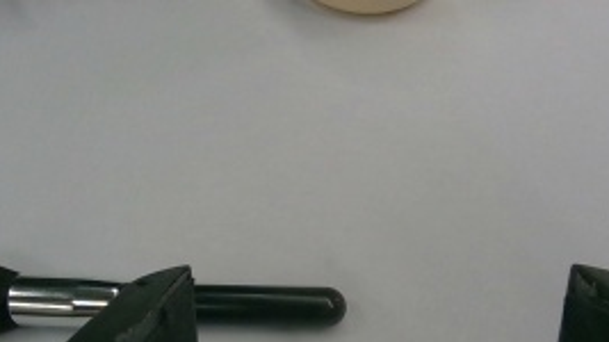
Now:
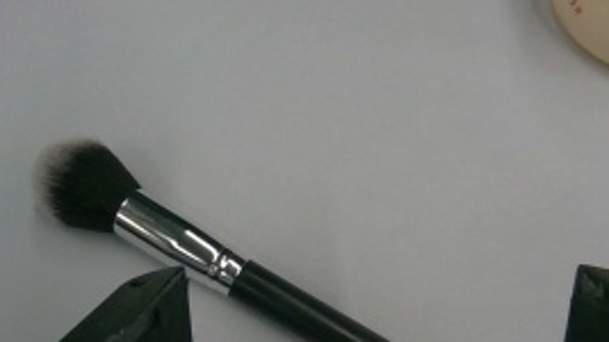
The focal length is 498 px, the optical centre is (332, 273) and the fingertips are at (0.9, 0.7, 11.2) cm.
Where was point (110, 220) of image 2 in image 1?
[5, 312]
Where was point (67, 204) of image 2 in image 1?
out of view
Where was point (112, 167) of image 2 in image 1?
out of view
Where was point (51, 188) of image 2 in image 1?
out of view
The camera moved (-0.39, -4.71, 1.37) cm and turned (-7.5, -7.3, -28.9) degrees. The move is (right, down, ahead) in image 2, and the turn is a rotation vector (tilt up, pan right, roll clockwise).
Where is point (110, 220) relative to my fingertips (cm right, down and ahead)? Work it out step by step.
Same point in image 1: (5, 312)
Lens distortion: small
With the camera's turn undone = (5, 312) rotated by (7.5, 7.3, 28.9) degrees = (118, 109)
Shift in y = 109 − 220 = -111 px
Pixels from centre = 109 − 273 = -164 px
Depth = (focal length × move down − pixels from centre × move ahead) / shift = (498 × (-4.71) − (-164) × 1.37) / (-111) = (-2345.58 − (-224.68)) / (-111) = -2120.9 / (-111) = 19.1 cm
Right of the camera = (x − centre x) × depth / focal length = (110 − 332) × 19.1 / 498 = -8.5 cm
Down from the camera = (y − centre y) × depth / focal length = (220 − 273) × 19.1 / 498 = -2.0 cm
From the fingertips = (right, down, depth) − fingertips = (-8.5, -2.0, 19.1) − (0.9, 0.7, 11.2) = (-9.4, -2.7, 7.9) cm
Between the fingers? no
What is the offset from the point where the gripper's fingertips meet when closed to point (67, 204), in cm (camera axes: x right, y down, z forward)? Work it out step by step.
Same point in image 1: out of view, so can't triangulate
Estimated depth ≈ 18.5 cm
Right of the camera = (x − centre x) × depth / focal length = (67 − 332) × 18.5 / 498 = -9.8 cm
Down from the camera = (y − centre y) × depth / focal length = (204 − 273) × 18.5 / 498 = -2.6 cm
From the fingertips = (right, down, depth) − fingertips = (-9.8, -2.6, 18.5) − (0.9, 0.7, 11.2) = (-10.7, -3.3, 7.3) cm
Between the fingers? no
